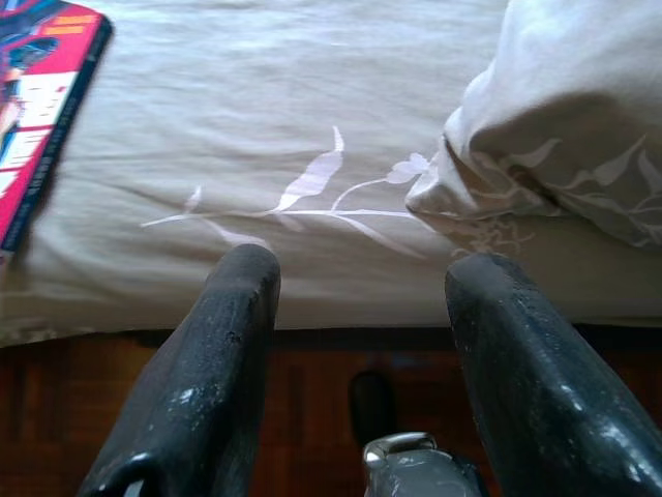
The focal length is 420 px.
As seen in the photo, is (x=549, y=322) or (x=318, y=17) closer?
(x=549, y=322)

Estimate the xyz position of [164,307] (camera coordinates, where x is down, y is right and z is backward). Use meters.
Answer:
(0.042, -0.122, -0.301)

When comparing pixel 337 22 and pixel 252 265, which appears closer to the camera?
pixel 252 265

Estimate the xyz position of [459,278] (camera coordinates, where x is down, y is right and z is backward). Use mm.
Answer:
(7, 28, -94)

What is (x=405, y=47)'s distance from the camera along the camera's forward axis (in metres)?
0.310

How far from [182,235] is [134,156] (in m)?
0.071

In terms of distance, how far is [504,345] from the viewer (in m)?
0.070

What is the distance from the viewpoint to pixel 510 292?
0.248ft

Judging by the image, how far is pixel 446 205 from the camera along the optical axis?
26.4cm

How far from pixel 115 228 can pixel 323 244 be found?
149 millimetres

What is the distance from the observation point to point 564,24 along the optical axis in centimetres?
20.2

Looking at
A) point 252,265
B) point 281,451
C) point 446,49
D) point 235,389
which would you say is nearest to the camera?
point 235,389

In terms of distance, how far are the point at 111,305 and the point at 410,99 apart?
262 millimetres

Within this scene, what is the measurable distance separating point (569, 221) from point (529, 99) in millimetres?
96

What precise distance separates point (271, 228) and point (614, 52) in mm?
210

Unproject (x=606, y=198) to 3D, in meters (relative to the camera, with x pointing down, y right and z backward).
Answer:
(-0.025, 0.134, -0.203)

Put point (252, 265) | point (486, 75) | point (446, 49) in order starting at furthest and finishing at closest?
point (446, 49) → point (486, 75) → point (252, 265)

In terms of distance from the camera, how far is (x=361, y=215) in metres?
0.286

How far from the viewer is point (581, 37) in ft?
0.612

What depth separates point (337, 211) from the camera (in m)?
0.288

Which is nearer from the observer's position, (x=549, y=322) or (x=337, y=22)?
(x=549, y=322)

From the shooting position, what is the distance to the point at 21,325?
30.7 cm

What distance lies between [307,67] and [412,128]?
0.092 m
